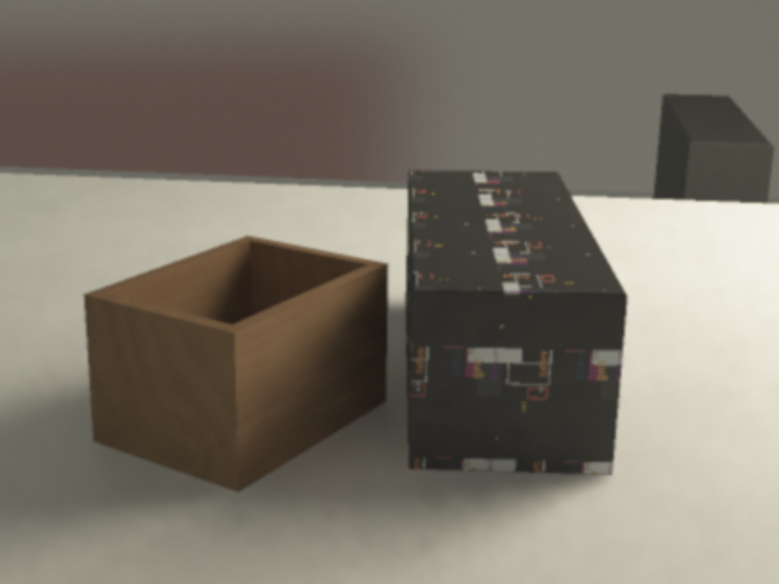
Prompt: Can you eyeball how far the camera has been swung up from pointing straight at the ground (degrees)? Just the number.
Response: 72

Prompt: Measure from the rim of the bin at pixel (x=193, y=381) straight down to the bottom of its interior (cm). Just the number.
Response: 6.8

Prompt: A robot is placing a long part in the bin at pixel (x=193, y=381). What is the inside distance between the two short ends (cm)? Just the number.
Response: 10.9

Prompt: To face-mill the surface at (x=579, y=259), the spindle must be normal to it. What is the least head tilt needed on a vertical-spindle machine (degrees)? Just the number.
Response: 0

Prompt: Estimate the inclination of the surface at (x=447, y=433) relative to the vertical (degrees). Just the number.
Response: 0

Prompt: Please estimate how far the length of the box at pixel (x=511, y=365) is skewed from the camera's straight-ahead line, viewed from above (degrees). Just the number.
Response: 0

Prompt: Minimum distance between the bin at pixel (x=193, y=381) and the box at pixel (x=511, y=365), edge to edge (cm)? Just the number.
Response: 1.1

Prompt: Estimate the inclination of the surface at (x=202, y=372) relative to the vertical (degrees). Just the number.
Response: 0

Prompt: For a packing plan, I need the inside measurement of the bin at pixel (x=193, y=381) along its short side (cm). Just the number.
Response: 7.6

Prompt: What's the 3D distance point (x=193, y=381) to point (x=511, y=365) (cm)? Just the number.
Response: 14.1

